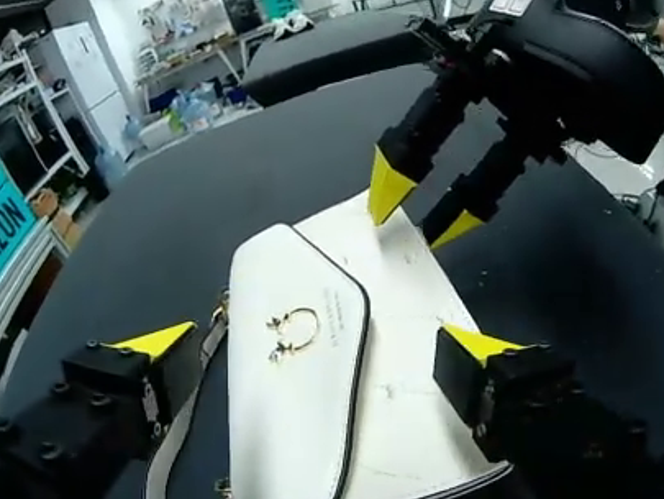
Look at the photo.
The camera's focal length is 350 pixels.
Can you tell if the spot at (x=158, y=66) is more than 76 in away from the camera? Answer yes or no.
yes

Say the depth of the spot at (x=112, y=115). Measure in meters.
approx. 3.493 m

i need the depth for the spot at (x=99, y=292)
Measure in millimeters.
approx. 366 mm

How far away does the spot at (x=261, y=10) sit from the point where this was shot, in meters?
approx. 3.679 m

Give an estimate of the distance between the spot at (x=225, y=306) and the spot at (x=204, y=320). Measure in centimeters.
approx. 3.1 cm

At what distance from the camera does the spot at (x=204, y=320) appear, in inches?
approx. 11.3 in

